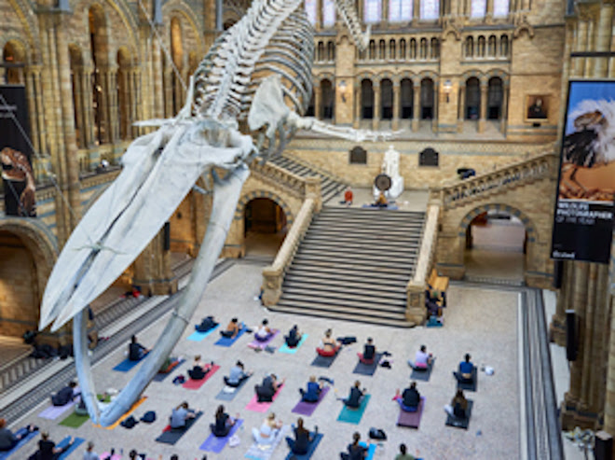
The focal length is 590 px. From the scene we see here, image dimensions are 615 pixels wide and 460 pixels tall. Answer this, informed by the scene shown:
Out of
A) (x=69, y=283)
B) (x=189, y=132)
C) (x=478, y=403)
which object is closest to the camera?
(x=69, y=283)

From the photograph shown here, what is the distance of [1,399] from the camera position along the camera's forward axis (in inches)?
553

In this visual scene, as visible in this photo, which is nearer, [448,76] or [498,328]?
[498,328]

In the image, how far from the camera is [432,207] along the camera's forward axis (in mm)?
22203

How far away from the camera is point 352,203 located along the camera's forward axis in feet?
81.6

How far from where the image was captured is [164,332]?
245 inches

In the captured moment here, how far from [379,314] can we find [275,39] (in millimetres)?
9396

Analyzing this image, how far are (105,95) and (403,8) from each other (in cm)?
1517

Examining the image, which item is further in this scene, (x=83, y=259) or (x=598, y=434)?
(x=598, y=434)

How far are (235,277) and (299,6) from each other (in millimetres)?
11111

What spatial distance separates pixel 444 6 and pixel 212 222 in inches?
888

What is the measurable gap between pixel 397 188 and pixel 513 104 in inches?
249

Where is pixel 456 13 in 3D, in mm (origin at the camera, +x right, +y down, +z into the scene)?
(6573, -9561, 25984)

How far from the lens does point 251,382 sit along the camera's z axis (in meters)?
14.8

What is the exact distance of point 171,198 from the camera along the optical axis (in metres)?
6.73

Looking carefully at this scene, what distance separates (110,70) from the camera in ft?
60.4

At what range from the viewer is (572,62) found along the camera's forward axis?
17828 mm

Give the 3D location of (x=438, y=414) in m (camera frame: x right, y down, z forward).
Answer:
(2.95, 4.16, 13.24)

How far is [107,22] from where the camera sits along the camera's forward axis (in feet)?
59.0

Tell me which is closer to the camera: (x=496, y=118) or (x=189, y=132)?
(x=189, y=132)

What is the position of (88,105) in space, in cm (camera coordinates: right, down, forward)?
(-660, -373, 1767)

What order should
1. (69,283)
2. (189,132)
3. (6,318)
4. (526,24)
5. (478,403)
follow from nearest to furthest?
1. (69,283)
2. (189,132)
3. (478,403)
4. (6,318)
5. (526,24)

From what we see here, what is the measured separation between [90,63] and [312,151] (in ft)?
43.7
